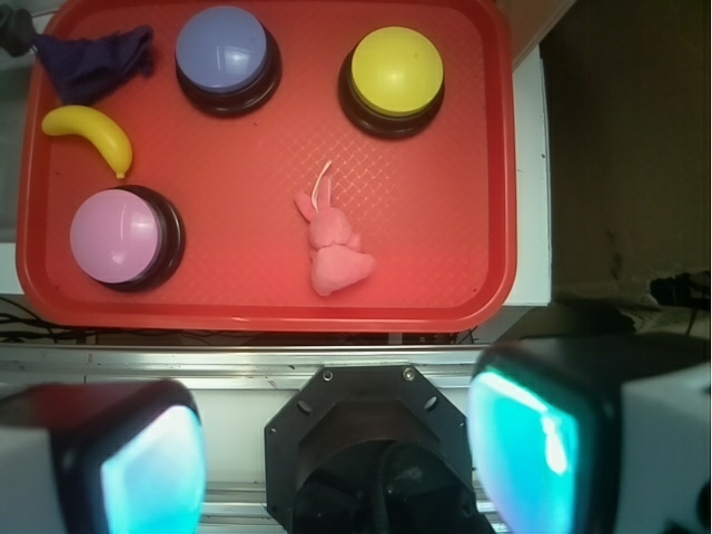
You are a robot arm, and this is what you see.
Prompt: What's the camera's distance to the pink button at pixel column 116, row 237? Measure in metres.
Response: about 0.257 m

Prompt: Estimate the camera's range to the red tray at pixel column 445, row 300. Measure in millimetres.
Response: about 296 mm

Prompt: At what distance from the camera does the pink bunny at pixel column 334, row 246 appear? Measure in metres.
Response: about 0.263 m

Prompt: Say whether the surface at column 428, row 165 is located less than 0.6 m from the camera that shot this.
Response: yep

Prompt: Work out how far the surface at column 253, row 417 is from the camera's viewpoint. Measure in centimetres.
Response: about 28.0 cm

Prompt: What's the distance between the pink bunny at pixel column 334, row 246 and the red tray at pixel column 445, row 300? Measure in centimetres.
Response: about 10.4 cm

